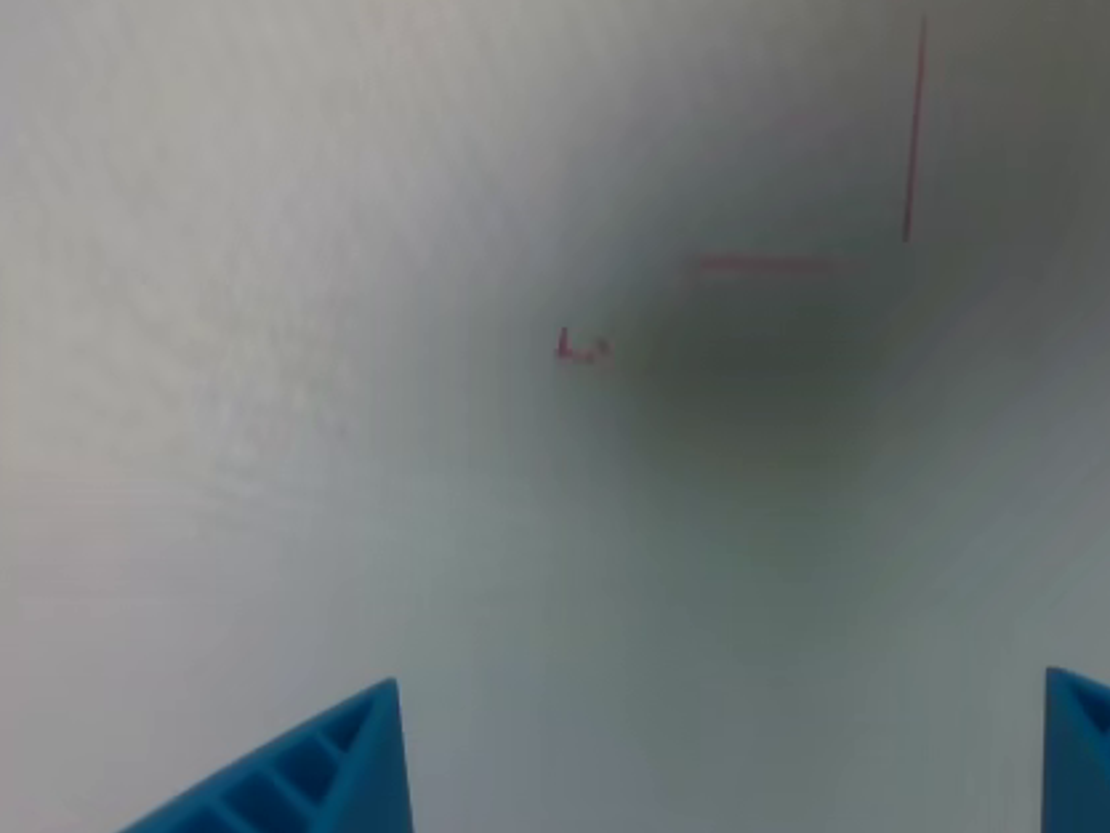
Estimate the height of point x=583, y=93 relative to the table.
It's 0.0 cm up.
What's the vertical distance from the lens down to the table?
The camera is at 35.9 cm.
